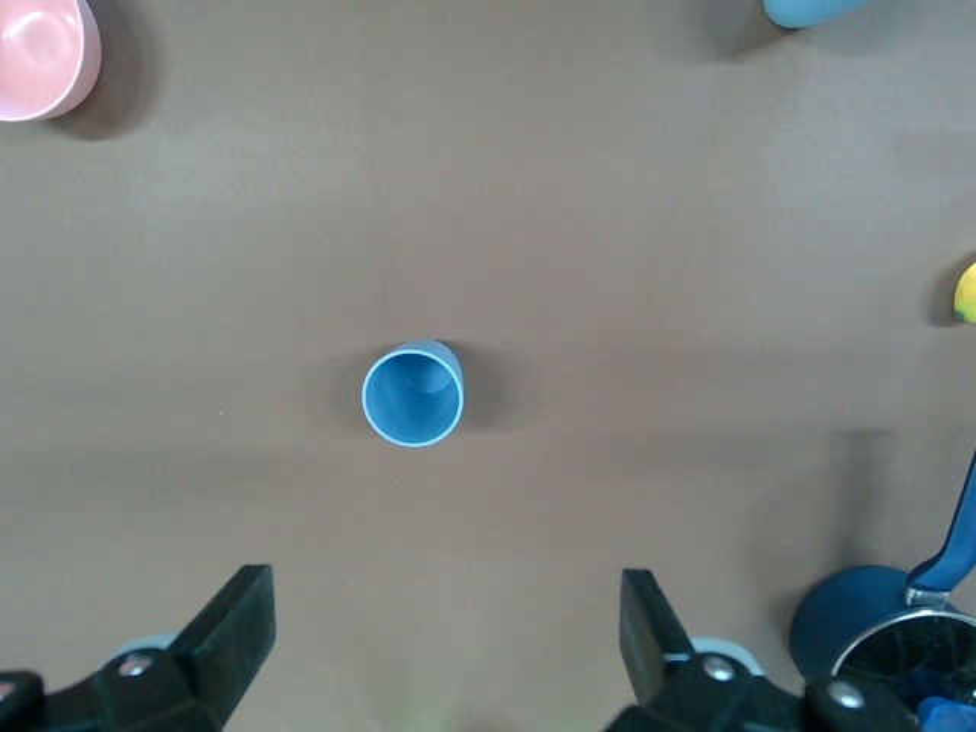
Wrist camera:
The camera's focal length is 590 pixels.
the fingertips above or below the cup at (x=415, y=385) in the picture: Below.
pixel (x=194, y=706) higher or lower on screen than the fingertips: Lower.
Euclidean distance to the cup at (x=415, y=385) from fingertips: 40.1 cm.
